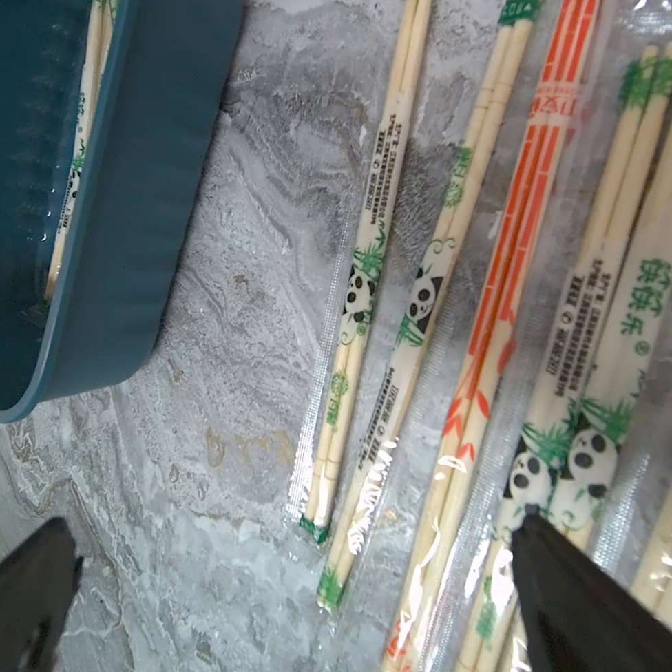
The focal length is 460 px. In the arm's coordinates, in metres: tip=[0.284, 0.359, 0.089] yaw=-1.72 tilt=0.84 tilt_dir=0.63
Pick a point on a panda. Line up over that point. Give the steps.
Panda: at (593, 454)
Going straight down, the gripper lands at: (433, 467)
Error right in the image ≈ 0.045 m
Error up in the image ≈ 0.011 m
Image right, in the arm's axes = (cos(yaw), sin(yaw)) = (cos(-1.72), sin(-1.72)) = (-0.149, -0.989)
Image up, in the arm's axes = (-sin(yaw), cos(yaw)) = (0.989, -0.149)
Move = error right × image right + error up × image up = 0.045 × (-0.149, -0.989) + 0.011 × (0.989, -0.149) = (0.004, -0.046) m
Goal = tip + move = (0.284, 0.359) + (0.004, -0.046) = (0.288, 0.313) m
Length of the move = √(0.004² + (-0.046)²) = 0.046 m
Lined up to begin with (within 0.02 m)? 0.046 ≥ 0.02, so no
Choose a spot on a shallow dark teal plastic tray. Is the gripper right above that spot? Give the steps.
Shallow dark teal plastic tray: at (166, 58)
Going straight down, the gripper lands at: (433, 467)
Error right in the image ≈ -0.089 m
Error up in the image ≈ 0.139 m
Image right, in the arm's axes = (cos(yaw), sin(yaw)) = (cos(-1.72), sin(-1.72)) = (-0.149, -0.989)
Image up, in the arm's axes = (-sin(yaw), cos(yaw)) = (0.989, -0.149)
Move = error right × image right + error up × image up = -0.089 × (-0.149, -0.989) + 0.139 × (0.989, -0.149) = (0.151, 0.067) m
Goal = tip + move = (0.284, 0.359) + (0.151, 0.067) = (0.435, 0.426) m
Length of the move = √(0.151² + 0.067²) = 0.165 m
Lined up (within 0.02 m)? 0.165 ≥ 0.02, so no
